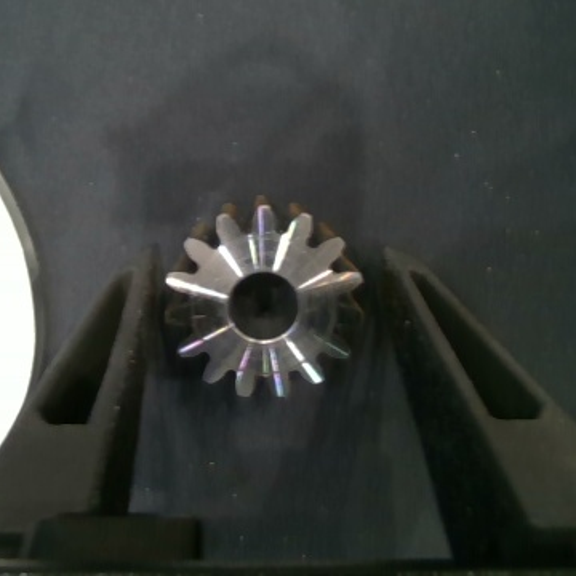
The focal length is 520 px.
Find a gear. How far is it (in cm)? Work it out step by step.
Position in the image: (248, 344)
Opposite edges: (242, 394), (276, 219)
Apparent size = sqrt((276 - 242)**2 + (394 - 219)**2) = 178 px
Physical size ~ 3.9 cm
Depth = focal length * physical size / apparent size = 520 * 3.9 / 178 = 11.4 cm
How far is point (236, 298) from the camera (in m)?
0.117
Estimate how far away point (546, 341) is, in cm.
13.2
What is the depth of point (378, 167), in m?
0.124
